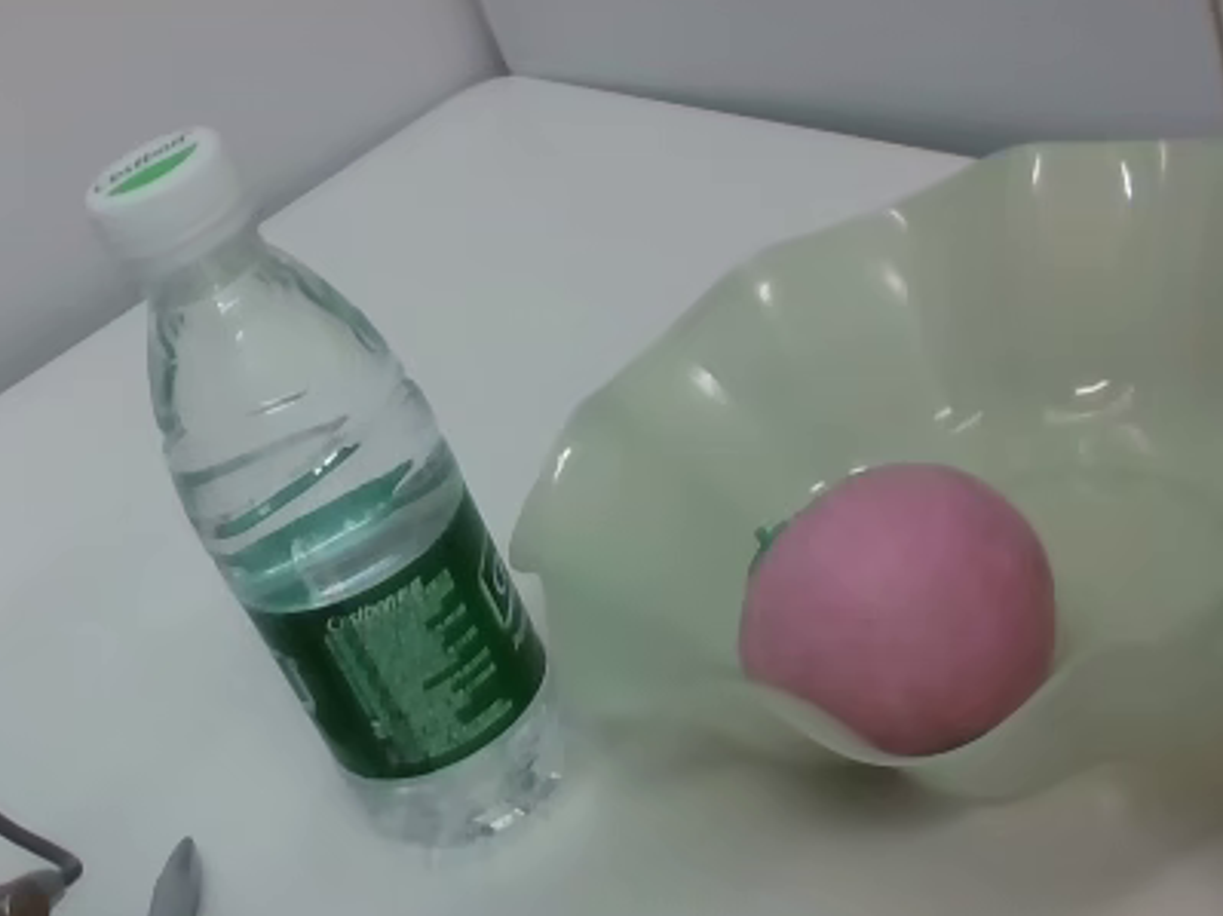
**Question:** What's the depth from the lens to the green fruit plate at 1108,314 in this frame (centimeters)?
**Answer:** around 46.5 centimeters

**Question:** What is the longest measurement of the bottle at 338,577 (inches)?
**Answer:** around 7.1 inches

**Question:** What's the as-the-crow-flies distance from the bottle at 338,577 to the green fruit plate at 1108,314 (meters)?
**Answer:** around 0.210 meters

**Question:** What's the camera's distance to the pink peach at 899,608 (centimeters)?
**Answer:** around 37.7 centimeters

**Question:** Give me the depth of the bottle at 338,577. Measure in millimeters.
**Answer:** around 407 millimeters

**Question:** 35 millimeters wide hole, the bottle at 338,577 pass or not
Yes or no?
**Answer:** no

